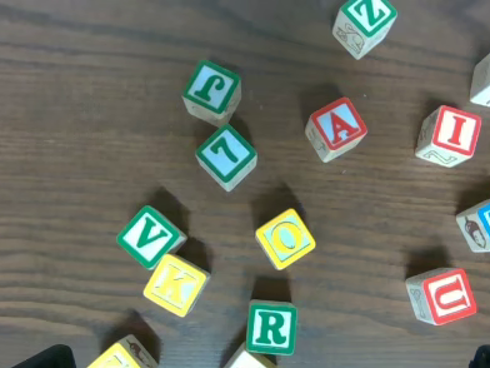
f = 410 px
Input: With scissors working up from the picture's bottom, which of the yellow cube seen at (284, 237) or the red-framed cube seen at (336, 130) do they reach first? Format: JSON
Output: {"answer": "the yellow cube"}
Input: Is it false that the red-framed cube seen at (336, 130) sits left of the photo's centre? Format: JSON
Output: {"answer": "yes"}
